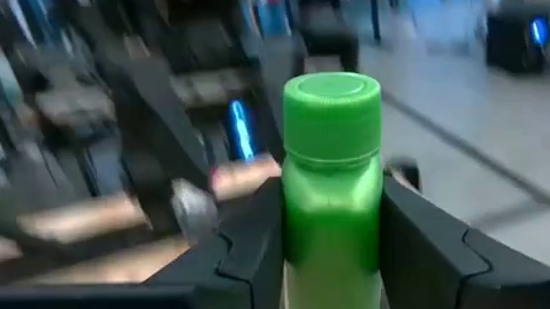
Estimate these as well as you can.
closer: the cap seen at (x=331, y=107) or point (x=37, y=203):
The cap seen at (x=331, y=107)
deeper object, point (x=87, y=191) vs point (x=202, y=167):
Point (x=87, y=191)
estimated depth of point (x=93, y=240):
26.6 inches
